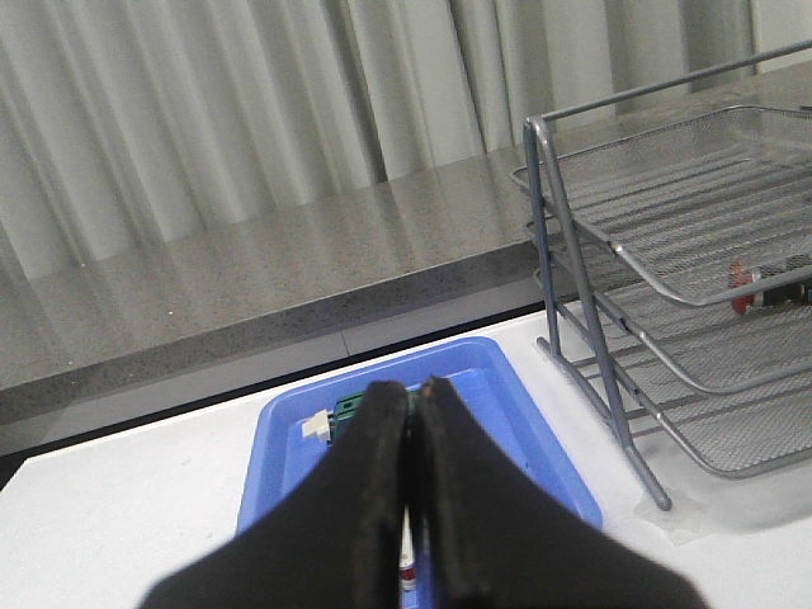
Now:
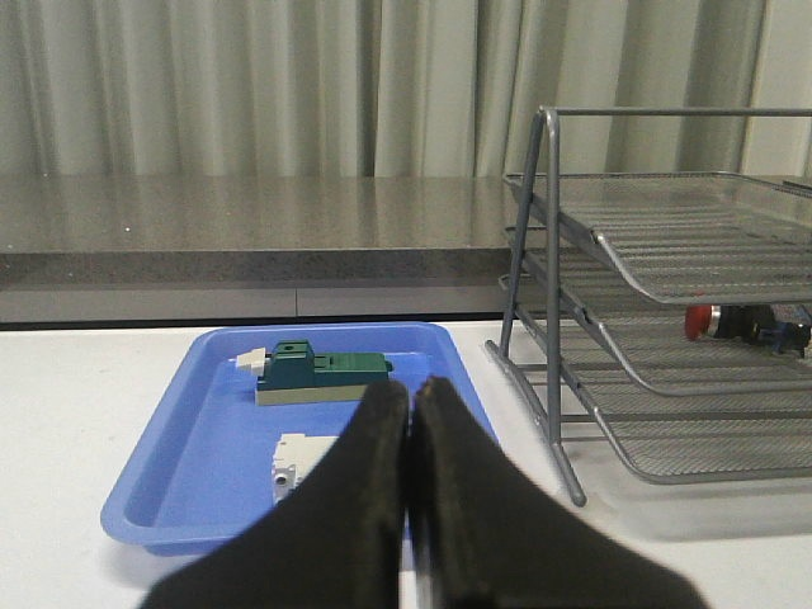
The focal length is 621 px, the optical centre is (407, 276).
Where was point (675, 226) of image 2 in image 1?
[698, 189]
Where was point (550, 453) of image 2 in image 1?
[624, 456]
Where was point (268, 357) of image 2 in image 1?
[331, 418]
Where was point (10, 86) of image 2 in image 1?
[28, 192]
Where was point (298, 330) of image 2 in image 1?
[353, 377]
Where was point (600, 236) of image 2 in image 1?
[619, 247]
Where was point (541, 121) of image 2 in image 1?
[531, 132]
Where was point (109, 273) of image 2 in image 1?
[166, 363]
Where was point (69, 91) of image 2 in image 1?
[82, 181]
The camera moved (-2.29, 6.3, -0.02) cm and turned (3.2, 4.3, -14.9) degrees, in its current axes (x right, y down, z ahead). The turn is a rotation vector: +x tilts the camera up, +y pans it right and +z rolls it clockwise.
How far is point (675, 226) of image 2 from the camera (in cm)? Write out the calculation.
In image 1: (698, 189)
Lens distortion: small
Corrected for the turn = (698, 189) rotated by (-3.2, -4.3, 14.9) degrees = (650, 295)
Parallax in y = 295 − 226 = 69 px
Pixels from centre = 295 − 276 = 19 px
Depth = (focal length × move down − pixels from centre × move ahead) / parallax = (621 × 6.3 − 19 × (-0.02)) / 69 = (3912.3 − (-0.38)) / 69 = 3912.68 / 69 = 56.7 cm
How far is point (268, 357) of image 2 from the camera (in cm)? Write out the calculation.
In image 1: (331, 418)
Lens distortion: small
Corrected for the turn = (331, 418) rotated by (-3.2, -4.3, 14.9) degrees = (243, 426)
Parallax in y = 426 − 357 = 69 px
Pixels from centre = 426 − 276 = 150 px
Depth = (focal length × move down − pixels from centre × move ahead) / parallax = (621 × 6.3 − 150 × (-0.02)) / 69 = (3912.3 − (-3)) / 69 = 3915.3 / 69 = 56.7 cm
